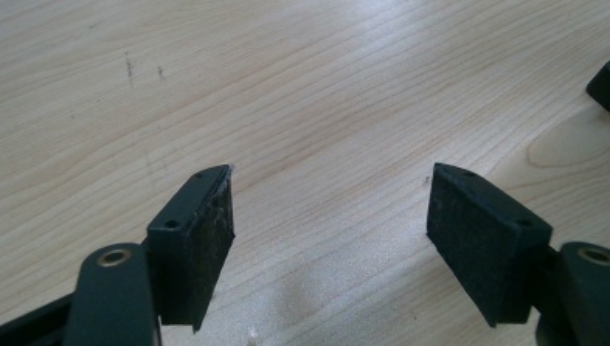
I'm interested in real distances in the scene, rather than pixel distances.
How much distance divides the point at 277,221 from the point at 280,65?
0.104m

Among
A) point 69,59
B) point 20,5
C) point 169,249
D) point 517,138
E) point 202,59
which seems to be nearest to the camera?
point 169,249

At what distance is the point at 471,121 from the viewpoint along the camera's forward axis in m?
0.171

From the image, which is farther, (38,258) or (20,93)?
(20,93)

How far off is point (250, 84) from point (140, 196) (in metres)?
0.091

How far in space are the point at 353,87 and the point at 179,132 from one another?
10.5cm

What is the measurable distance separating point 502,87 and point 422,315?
12.5cm

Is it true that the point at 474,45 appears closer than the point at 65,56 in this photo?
Yes

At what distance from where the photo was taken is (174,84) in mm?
218

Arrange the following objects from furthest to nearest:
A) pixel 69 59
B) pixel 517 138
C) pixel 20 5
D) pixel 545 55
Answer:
pixel 20 5, pixel 69 59, pixel 545 55, pixel 517 138

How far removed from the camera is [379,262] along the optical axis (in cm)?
14.3

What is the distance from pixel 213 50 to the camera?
22.9cm

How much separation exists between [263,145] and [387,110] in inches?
2.73

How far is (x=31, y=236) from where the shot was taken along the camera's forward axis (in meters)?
0.175

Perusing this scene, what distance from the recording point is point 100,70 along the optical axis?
23.8 cm

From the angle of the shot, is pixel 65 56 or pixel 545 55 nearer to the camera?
pixel 545 55

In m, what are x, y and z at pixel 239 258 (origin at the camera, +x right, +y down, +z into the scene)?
(-0.030, 0.039, 0.153)

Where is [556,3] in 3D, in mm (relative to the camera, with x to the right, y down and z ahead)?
(150, -101, 202)

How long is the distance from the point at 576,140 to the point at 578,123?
0.034 ft

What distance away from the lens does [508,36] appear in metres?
0.195

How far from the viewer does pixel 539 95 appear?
0.172 m

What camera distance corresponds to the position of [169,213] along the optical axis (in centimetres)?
7.5

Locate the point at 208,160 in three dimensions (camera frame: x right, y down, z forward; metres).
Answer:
(-0.053, -0.007, 0.183)
